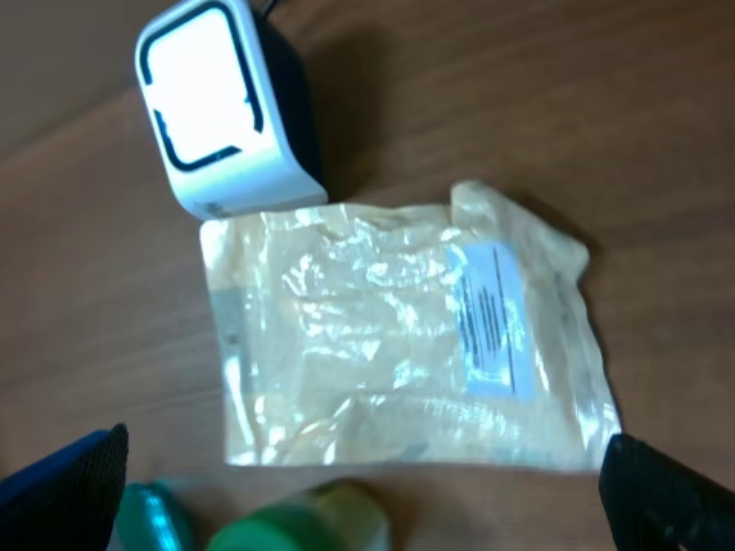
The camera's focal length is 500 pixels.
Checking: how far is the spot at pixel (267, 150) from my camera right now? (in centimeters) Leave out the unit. 27.6
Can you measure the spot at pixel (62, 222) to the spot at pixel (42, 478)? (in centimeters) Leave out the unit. 45.5
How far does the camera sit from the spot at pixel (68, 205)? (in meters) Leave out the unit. 0.451
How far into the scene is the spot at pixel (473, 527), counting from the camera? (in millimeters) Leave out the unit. 259
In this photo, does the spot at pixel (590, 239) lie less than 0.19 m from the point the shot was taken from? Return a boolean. false
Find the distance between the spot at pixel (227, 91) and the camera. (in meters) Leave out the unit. 0.278
